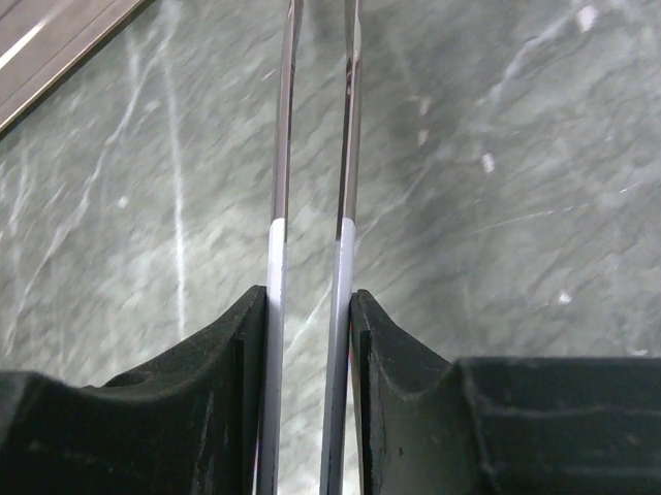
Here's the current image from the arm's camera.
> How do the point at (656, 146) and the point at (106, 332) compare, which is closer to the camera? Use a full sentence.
Depth-wise, of the point at (656, 146) and the point at (106, 332), the nearer is the point at (656, 146).
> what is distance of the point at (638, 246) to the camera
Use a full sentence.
The distance from the camera to the point at (638, 246) is 18.6 cm.
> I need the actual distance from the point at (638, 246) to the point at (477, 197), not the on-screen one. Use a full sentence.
The vector from the point at (638, 246) to the point at (477, 197) has a length of 6.8 cm.
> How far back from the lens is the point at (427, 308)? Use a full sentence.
Measured from the camera, the point at (427, 308) is 20.4 cm away.
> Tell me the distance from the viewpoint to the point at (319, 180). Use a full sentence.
The distance from the camera to the point at (319, 180) comes out to 21.7 cm.
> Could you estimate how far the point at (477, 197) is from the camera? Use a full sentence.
From where the picture was taken, the point at (477, 197) is about 20.1 cm away.
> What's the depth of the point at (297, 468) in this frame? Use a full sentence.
The picture puts the point at (297, 468) at a depth of 21.4 cm.
